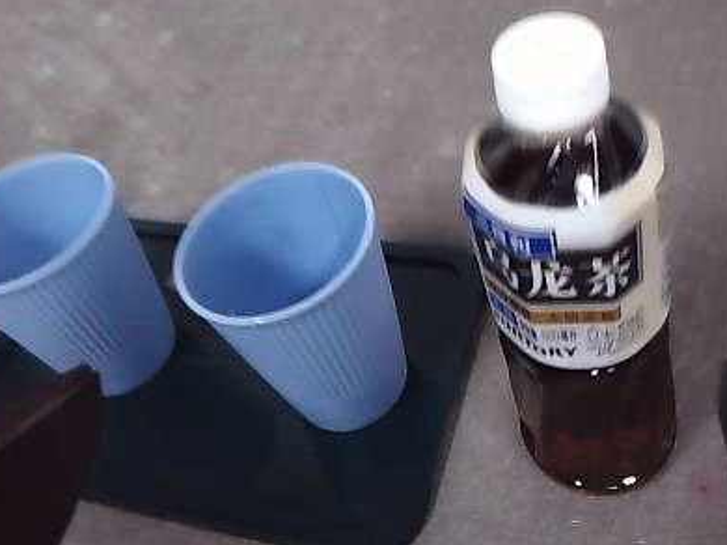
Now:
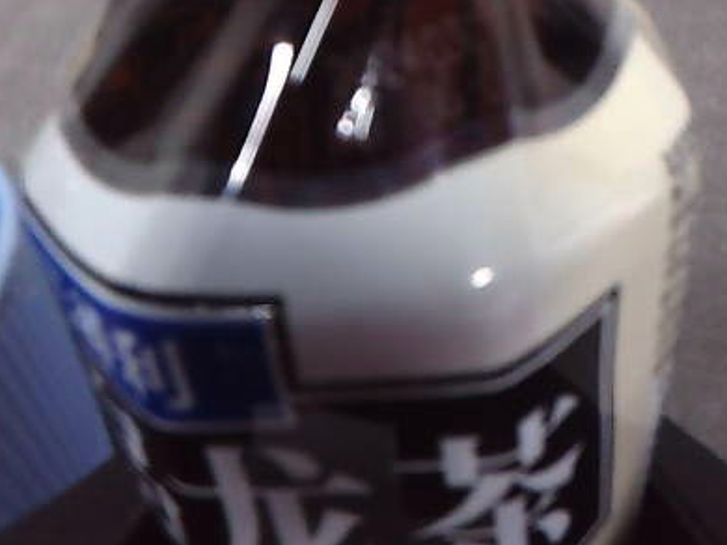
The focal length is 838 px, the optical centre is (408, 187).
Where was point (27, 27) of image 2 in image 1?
[285, 95]
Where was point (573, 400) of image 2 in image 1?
on the gripper
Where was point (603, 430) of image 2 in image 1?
on the gripper
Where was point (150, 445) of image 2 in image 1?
on the gripper
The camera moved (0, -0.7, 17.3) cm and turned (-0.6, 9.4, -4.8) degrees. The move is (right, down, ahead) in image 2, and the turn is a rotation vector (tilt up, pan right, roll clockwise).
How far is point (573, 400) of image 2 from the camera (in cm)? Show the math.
In image 1: it moves with the camera, so can't triangulate
Depth by eye ≈ 6.9 cm
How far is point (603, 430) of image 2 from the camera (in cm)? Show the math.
In image 1: it moves with the camera, so can't triangulate
Depth by eye ≈ 7.6 cm
